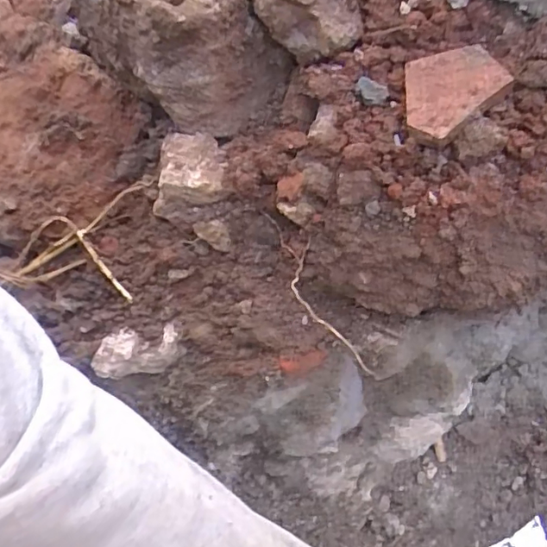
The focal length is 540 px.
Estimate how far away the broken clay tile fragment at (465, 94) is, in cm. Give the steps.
Edges: (406, 124), (490, 54)
Physical size ≈ 5.2 cm
Apparent size = √((490 - 406)² + (124 - 54)²) = 109 px
Depth = focal length · physical size / apparent size = 540 · 5.2 / 109 = 25.8 cm
